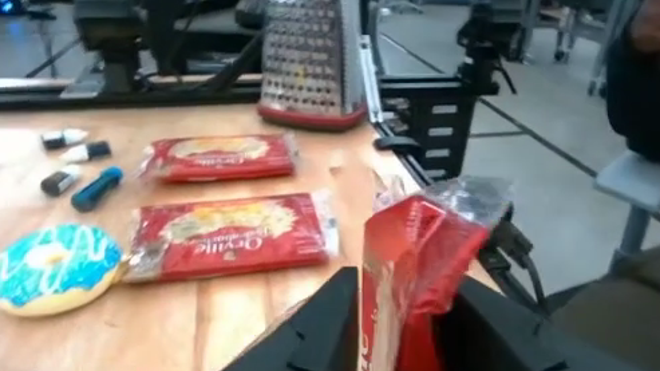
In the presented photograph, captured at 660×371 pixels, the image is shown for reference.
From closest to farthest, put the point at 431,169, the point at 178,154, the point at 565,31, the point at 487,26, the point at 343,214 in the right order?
1. the point at 343,214
2. the point at 178,154
3. the point at 487,26
4. the point at 431,169
5. the point at 565,31

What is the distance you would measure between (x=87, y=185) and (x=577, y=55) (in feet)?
18.13

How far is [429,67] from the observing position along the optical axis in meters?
3.73

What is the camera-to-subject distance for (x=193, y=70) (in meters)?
0.97

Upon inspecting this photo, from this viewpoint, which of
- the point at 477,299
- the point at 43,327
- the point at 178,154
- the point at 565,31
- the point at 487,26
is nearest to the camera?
the point at 477,299

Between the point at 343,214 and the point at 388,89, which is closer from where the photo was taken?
the point at 343,214

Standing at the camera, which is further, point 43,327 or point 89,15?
point 89,15

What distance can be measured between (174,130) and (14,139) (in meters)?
0.19

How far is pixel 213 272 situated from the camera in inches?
13.36

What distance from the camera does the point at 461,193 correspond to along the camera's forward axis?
98 mm

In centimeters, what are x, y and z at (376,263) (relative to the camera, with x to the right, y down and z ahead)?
(1.0, 1.7, 9.5)

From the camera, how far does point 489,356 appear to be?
7.0 centimetres

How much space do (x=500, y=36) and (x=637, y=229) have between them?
15.34 inches

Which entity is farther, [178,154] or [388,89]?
[388,89]

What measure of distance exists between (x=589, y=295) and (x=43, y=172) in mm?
693

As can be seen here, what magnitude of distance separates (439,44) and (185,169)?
14.379 ft

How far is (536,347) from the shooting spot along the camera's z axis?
63mm

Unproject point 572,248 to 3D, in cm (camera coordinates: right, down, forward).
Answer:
(107.3, 27.8, 184.1)

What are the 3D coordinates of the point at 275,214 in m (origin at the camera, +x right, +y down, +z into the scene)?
(-0.050, 0.027, 0.402)

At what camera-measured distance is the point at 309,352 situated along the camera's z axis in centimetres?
6.4

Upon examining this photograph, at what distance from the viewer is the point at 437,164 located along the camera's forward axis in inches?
32.96

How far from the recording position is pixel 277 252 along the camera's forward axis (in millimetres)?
356

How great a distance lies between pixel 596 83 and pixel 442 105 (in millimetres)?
3775
